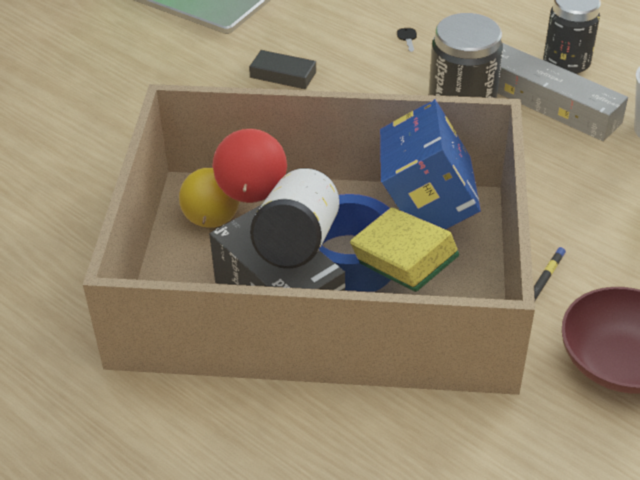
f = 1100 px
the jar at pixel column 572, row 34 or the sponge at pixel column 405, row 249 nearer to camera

The sponge

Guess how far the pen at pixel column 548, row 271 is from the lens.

~113.5 cm

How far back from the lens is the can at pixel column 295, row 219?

~98.1 cm

